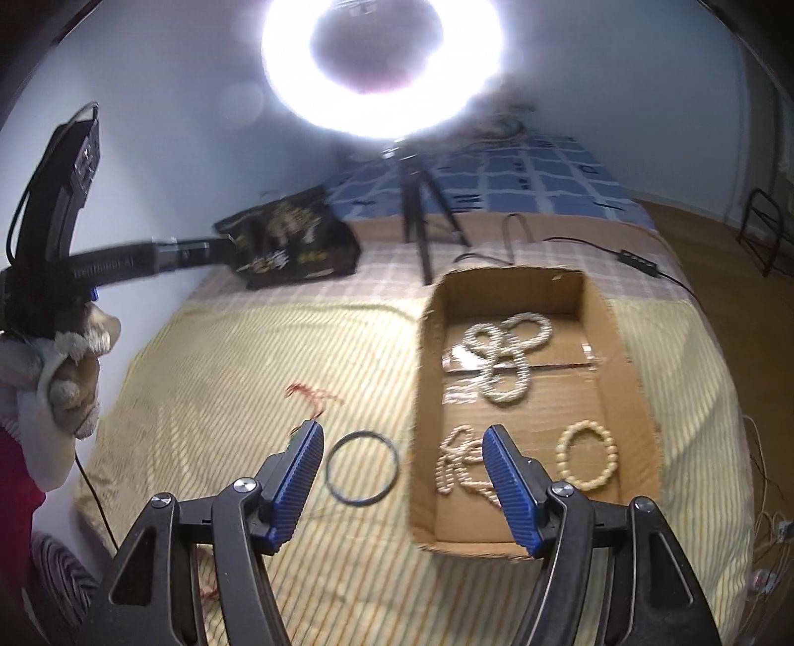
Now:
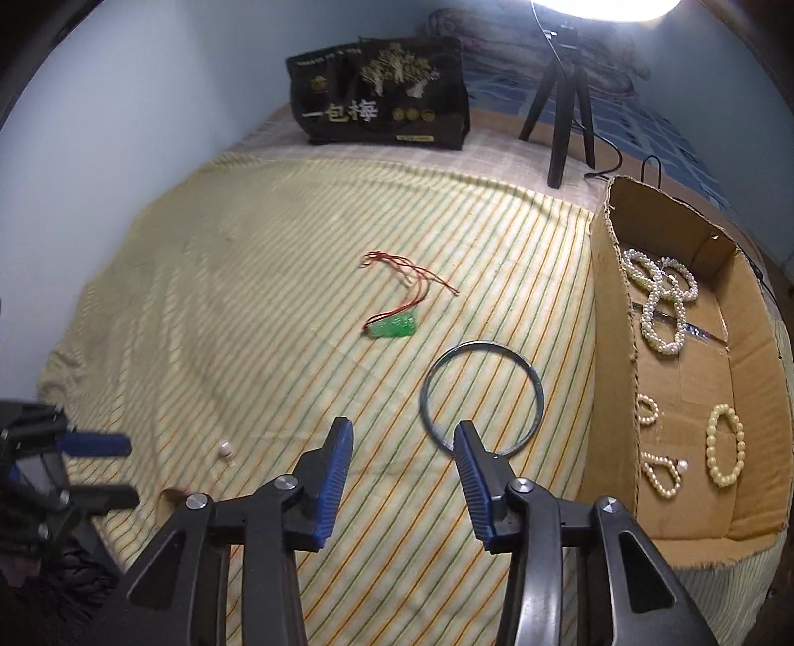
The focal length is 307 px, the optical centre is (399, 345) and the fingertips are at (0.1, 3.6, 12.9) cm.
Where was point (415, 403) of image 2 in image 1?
[323, 475]
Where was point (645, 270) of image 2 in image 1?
[488, 337]
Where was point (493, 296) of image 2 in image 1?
[366, 398]
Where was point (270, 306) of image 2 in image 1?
[238, 430]
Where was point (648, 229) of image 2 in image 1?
[491, 299]
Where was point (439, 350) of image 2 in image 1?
[333, 442]
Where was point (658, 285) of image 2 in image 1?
[496, 348]
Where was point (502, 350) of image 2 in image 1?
[371, 434]
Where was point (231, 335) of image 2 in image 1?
[218, 452]
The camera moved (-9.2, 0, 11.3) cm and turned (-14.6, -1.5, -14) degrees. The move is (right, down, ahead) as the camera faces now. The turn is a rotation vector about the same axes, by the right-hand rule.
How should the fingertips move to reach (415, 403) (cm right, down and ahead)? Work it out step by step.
In image 1: (323, 475)
Lens distortion: too large to triangulate
Depth ≈ 16.8 cm
Right of the camera = (x - centre x) · depth / focal length = (415 - 399) · 16.8 / 307 = 0.9 cm
Down from the camera = (y - centre y) · depth / focal length = (403 - 345) · 16.8 / 307 = 3.2 cm
From the fingertips = (right, down, depth) - fingertips = (0.9, 3.2, 16.8) - (0.1, 3.6, 12.9) = (0.8, -0.4, 3.9) cm
Between the fingers? no
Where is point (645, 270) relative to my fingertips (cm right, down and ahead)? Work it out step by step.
In image 1: (488, 337)
Lens distortion: too large to triangulate
Depth ≈ 19.0 cm
Right of the camera ≈ 20.7 cm
Down from the camera ≈ -6.4 cm
From the fingertips = (right, down, depth) - fingertips = (20.7, -6.4, 19.0) - (0.1, 3.6, 12.9) = (20.6, -10.0, 6.1) cm
Between the fingers? no
